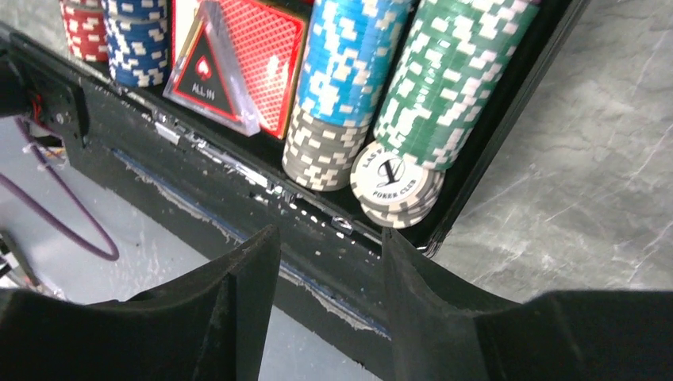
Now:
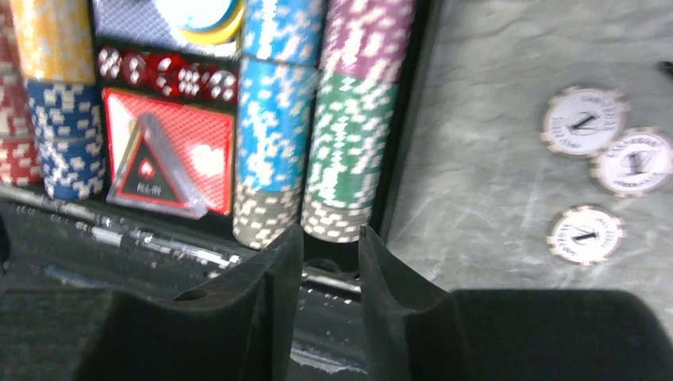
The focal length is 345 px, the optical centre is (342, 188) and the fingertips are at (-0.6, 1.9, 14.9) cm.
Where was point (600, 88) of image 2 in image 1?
out of view
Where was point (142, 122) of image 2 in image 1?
[205, 13]
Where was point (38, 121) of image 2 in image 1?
out of view
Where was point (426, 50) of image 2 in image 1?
out of view
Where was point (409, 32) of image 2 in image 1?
out of view
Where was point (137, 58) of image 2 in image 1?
out of view
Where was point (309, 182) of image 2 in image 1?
[380, 122]
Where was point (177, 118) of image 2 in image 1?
[244, 13]
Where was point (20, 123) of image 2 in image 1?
out of view
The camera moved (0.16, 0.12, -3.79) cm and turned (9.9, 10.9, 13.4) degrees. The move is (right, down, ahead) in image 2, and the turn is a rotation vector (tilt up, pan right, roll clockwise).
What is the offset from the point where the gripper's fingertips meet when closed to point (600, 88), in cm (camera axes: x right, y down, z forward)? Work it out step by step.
In image 1: out of view, so can't triangulate
Depth by eye ≈ 17.9 cm
Right of the camera ≈ 13.6 cm
Down from the camera ≈ -5.3 cm
From the fingertips = (right, down, depth) - fingertips = (13.6, -5.3, 17.9) - (-0.6, 1.9, 14.9) = (14.2, -7.2, 3.0) cm
Between the fingers? no
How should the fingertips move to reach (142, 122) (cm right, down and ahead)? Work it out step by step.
In image 1: (205, 13)
Lens distortion: small
Corrected for the turn = (205, 13) rotated by (-9.9, -10.9, -13.4) degrees = (101, 112)
Disparity in x = 101 - 142 = -41 px
Pixels from centre = 101 - 342 = -241 px
Depth = (focal length * move right - pixels from centre * move ahead) / disparity = (345 * 0.16 - (-241) * (-3.79)) / (-41) = (55.2 - 913.39) / (-41) = -858.19 / (-41) = 20.9 cm
Right of the camera = (x - centre x) * depth / focal length = (142 - 342) * 20.9 / 345 = -12.1 cm
Down from the camera = (y - centre y) * depth / focal length = (122 - 188) * 20.9 / 345 = -4.0 cm
From the fingertips = (right, down, depth) - fingertips = (-12.1, -4.0, 20.9) - (-0.6, 1.9, 14.9) = (-11.5, -5.9, 6.0) cm
Between the fingers? no
